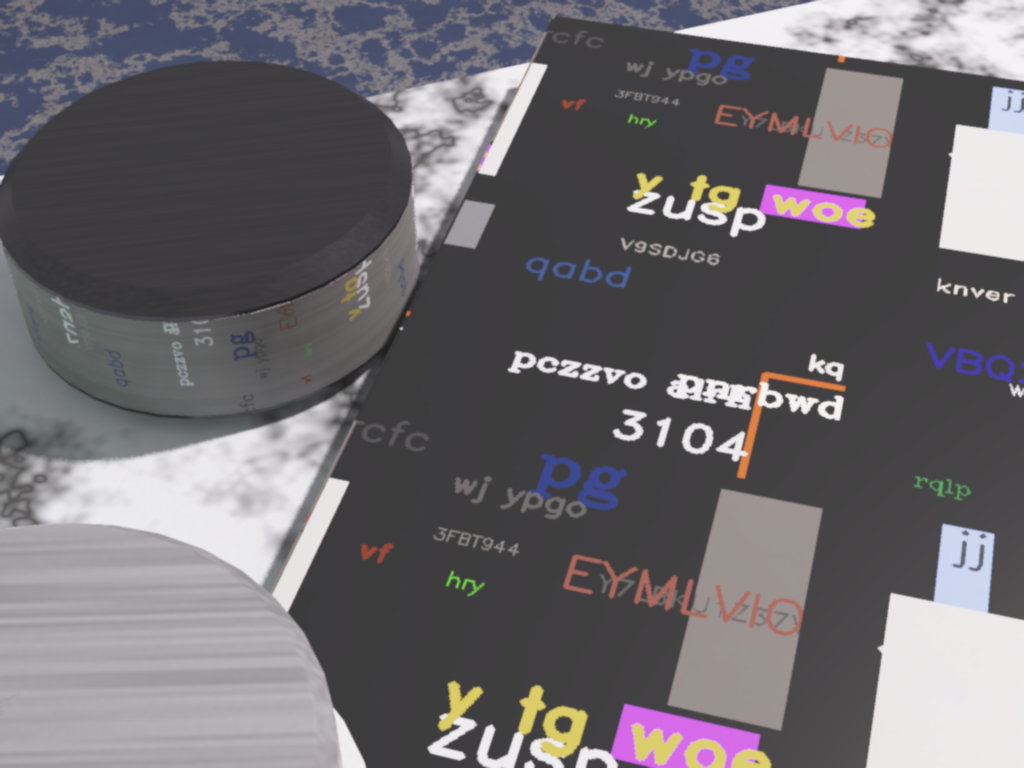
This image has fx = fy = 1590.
**Question:** Quick one: point x=48, y=295 or point x=16, y=63, which is farther out from the camera? Tell me briefly.
**Answer:** It would be point x=16, y=63.

**Question:** Say the depth of point x=911, y=464. Tell me briefly.
**Answer:** It's 11.2 inches away.

**Question:** distance point x=982, y=258 and the can at pixel x=212, y=238
Tell me briefly.
**Answer:** Roughly 6.1 inches in a straight line.

**Question:** Which has more distance from the camera: point x=222, y=398 or point x=920, y=663? Tell me briefly.
**Answer:** It would be point x=222, y=398.

**Question:** Check whether the distance from the camera to the can at pixel x=212, y=238 exceeds 30 inches. Yes or no?
**Answer:** No.

